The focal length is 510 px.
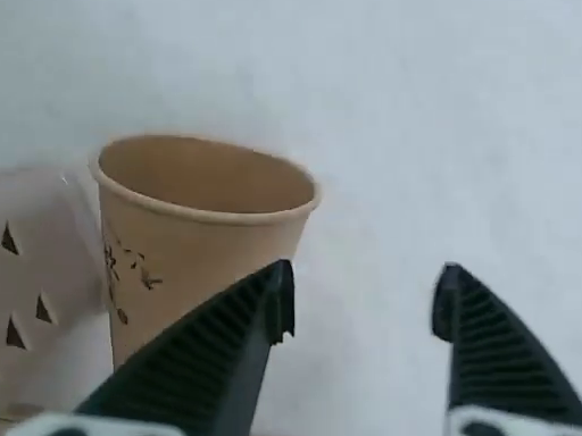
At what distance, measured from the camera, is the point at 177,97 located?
21.3 cm

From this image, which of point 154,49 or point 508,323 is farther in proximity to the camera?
point 154,49

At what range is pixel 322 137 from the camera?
0.210 metres

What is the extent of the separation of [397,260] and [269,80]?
94 millimetres

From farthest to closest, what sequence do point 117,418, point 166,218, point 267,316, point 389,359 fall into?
point 389,359
point 166,218
point 267,316
point 117,418

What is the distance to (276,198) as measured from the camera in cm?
21.8

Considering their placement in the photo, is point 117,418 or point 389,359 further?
point 389,359

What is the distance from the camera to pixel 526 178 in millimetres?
207

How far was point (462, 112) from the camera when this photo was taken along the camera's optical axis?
0.202 m

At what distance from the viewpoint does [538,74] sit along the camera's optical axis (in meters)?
0.195

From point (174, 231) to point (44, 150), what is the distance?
3.70 inches

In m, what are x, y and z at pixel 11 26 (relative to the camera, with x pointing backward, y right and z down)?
(-0.211, -0.112, -0.077)

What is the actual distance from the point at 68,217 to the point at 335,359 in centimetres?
13.3

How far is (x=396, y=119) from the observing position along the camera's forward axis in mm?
205

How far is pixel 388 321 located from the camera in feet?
0.758

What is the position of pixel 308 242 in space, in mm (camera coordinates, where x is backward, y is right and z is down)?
(-223, 8, 11)

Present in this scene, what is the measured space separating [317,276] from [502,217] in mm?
83

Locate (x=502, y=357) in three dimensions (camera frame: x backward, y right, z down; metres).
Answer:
(-0.095, 0.040, 0.026)

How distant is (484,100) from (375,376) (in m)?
0.133

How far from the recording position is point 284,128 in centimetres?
21.1

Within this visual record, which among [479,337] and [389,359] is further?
[389,359]

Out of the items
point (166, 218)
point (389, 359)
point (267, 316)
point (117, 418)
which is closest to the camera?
point (117, 418)

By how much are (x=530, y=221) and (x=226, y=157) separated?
131 mm
